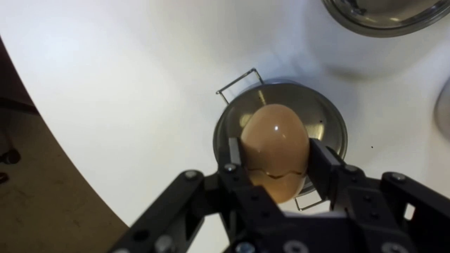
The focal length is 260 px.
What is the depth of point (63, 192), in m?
1.358
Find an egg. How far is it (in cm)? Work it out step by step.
Position in the image: (276, 137)
Endpoints: (268, 104), (286, 201)
Size in the image = sqrt((286 - 268)^2 + (201 - 104)^2) = 99 px
Actual size: about 6.1 cm
Distance = focal length * actual size / size in the image = 260 * 6.1 / 99 = 16.0 cm
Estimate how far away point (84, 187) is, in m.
1.332
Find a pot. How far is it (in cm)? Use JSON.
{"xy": [325, 121], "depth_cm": 19.4}
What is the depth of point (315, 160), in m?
0.152
